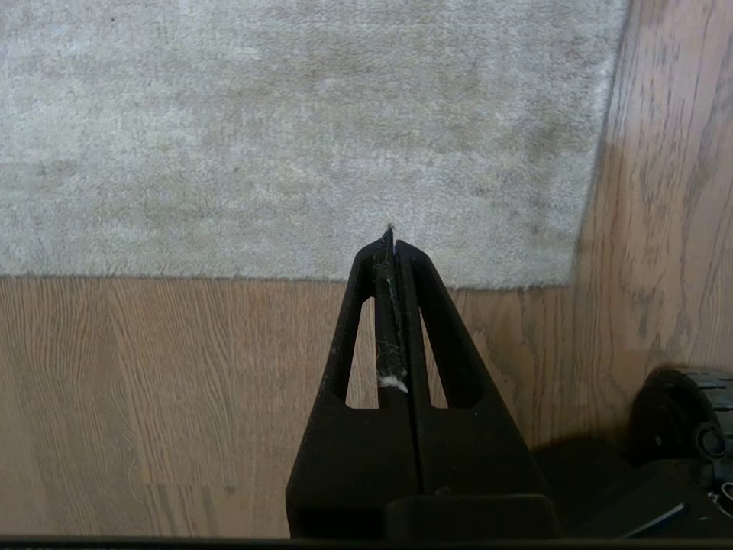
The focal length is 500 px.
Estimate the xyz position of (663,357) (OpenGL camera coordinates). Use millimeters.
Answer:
(329, -93, -553)

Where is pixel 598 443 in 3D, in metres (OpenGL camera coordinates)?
(0.263, -0.191, -0.560)

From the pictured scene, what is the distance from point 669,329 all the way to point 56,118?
0.661m

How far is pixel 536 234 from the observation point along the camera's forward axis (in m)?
0.484

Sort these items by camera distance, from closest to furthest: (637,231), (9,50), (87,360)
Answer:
1. (9,50)
2. (637,231)
3. (87,360)

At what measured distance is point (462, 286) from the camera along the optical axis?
49.6 cm

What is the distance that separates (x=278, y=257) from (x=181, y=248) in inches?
3.91

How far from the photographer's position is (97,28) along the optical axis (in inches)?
16.71

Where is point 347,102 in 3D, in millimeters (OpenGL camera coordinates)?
(-18, 157, -450)

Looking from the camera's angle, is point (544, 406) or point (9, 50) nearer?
point (9, 50)

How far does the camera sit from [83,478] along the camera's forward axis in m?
0.630

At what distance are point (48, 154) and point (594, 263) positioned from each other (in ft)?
1.824

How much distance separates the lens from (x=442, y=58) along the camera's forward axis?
1.438 feet

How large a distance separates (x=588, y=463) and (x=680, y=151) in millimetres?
326

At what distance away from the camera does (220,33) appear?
42.8cm

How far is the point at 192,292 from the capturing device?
0.519 m

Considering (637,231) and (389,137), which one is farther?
(637,231)

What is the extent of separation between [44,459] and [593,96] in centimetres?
76.6

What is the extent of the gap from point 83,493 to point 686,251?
2.591 ft

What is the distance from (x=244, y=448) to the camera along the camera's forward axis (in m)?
0.596

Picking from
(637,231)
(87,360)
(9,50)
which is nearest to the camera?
(9,50)

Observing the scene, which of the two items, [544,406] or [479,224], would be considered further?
[544,406]

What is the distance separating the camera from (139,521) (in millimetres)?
653
